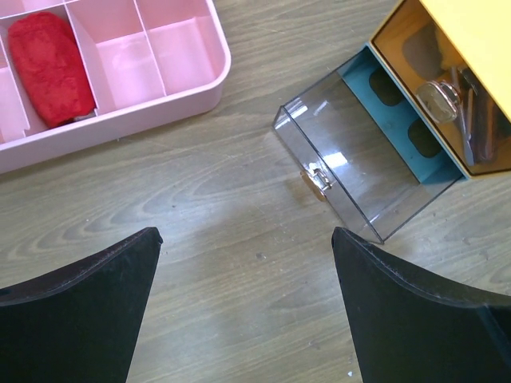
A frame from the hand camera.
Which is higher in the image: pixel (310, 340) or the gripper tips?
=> The gripper tips
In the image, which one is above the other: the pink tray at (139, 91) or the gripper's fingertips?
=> The pink tray at (139, 91)
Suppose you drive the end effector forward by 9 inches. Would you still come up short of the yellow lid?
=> No
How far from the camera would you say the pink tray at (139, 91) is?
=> 13.4 inches
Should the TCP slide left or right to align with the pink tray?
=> Left
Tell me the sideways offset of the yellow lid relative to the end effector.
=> Right 6.5 inches
